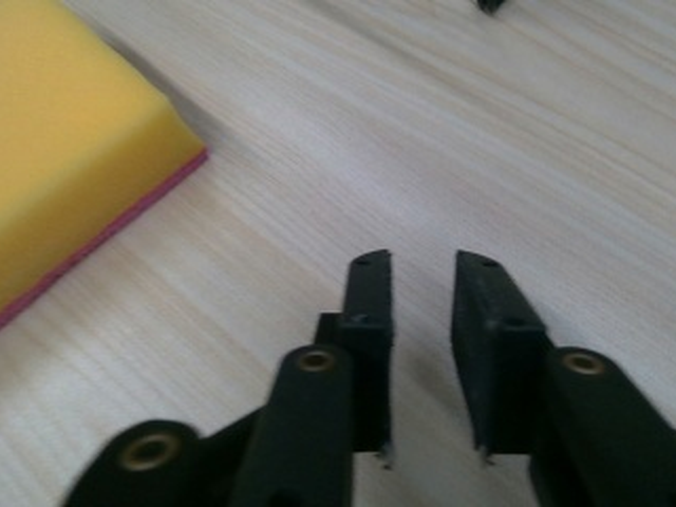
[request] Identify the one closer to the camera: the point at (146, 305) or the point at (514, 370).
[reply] The point at (514, 370).
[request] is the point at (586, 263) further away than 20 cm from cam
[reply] No.
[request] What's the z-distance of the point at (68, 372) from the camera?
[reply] Approximately 13.2 cm.
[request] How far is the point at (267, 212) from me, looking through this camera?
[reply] Approximately 14.3 cm.
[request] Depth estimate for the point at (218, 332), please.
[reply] Approximately 13.2 cm.
